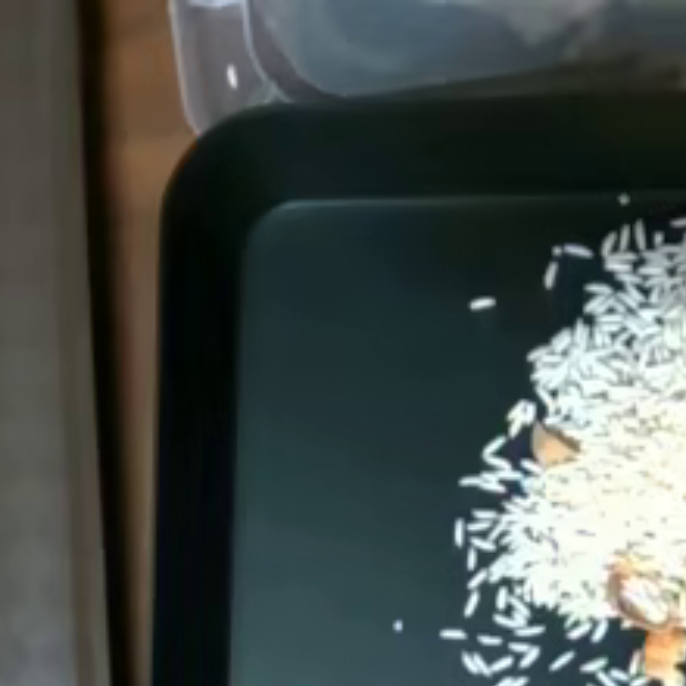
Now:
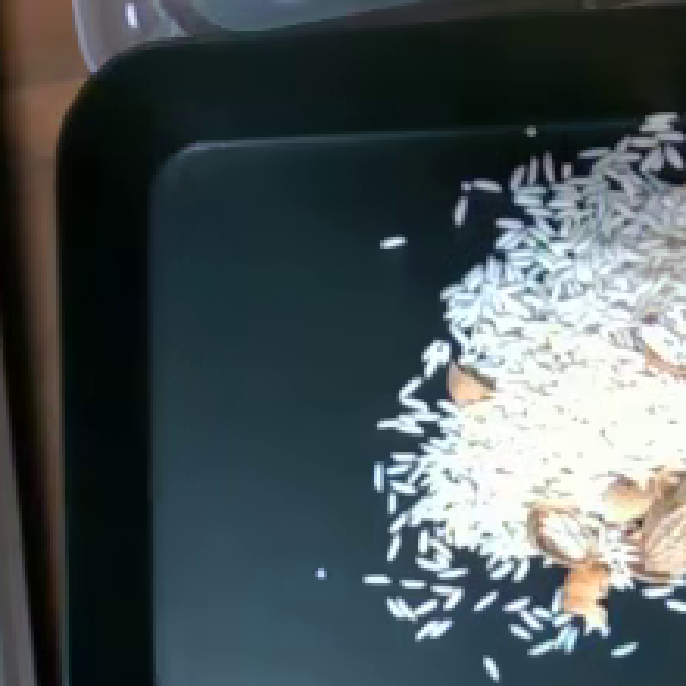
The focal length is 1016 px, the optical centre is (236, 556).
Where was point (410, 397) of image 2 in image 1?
[493, 455]
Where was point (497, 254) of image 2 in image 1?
[585, 318]
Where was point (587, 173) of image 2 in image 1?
[679, 241]
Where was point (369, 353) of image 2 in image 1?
[453, 413]
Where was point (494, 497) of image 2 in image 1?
[574, 557]
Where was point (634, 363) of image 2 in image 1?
out of view
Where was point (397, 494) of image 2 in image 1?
[477, 550]
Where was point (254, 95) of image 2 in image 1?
[352, 157]
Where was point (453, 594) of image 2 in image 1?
[530, 652]
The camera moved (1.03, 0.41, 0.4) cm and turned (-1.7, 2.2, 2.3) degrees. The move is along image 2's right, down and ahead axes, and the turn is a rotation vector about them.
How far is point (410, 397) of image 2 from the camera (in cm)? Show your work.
Same point in image 1: (493, 455)
Lens distortion: small
Corrected for the turn = (493, 455) rotated by (1.7, -2.2, -2.3) degrees = (448, 416)
Parallax in x = 448 − 410 = 38 px
Pixels from centre = 448 − 236 = 212 px
Depth = (focal length × move right − pixels from centre × move ahead) / parallax = (1016 × 1.03 − 212 × 0.4) / 38 = (1046.48 − 84.8) / 38 = 961.68 / 38 = 25.3 cm
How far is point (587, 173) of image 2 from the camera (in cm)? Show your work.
Same point in image 1: (679, 241)
Lens distortion: small
Corrected for the turn = (679, 241) rotated by (1.7, -2.2, -2.3) degrees = (624, 196)
Parallax in x = 624 − 587 = 37 px
Pixels from centre = 624 − 236 = 388 px
Depth = (focal length × move right − pixels from centre × move ahead) / parallax = (1016 × 1.03 − 388 × 0.4) / 37 = (1046.48 − 155.2) / 37 = 891.28 / 37 = 24.1 cm
